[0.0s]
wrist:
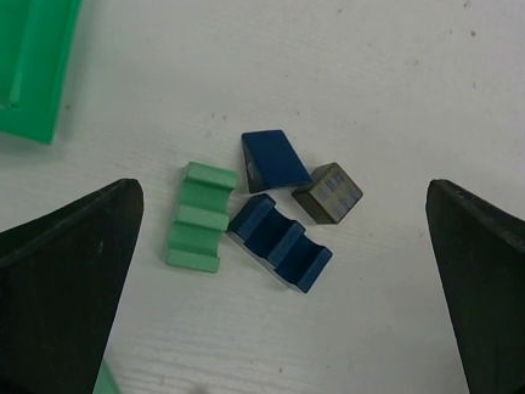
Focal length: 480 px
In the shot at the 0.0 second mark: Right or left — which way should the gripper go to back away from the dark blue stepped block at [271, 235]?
right
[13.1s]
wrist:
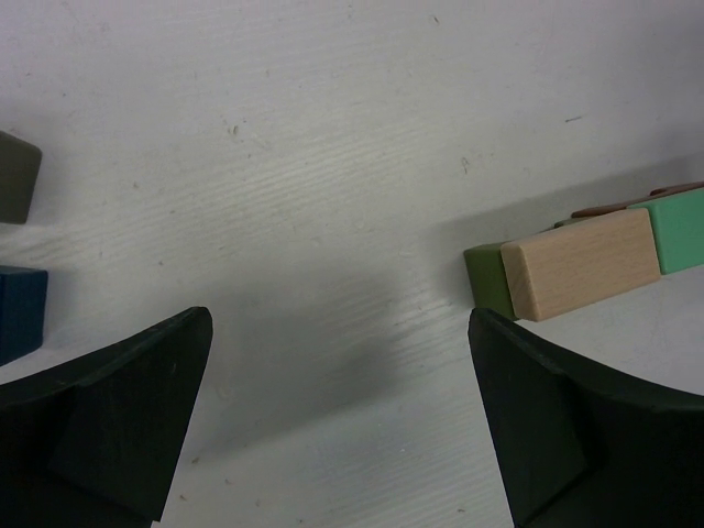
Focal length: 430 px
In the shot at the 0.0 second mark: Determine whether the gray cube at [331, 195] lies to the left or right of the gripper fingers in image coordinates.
right
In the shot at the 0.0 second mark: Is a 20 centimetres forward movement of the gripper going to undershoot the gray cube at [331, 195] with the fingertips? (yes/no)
no
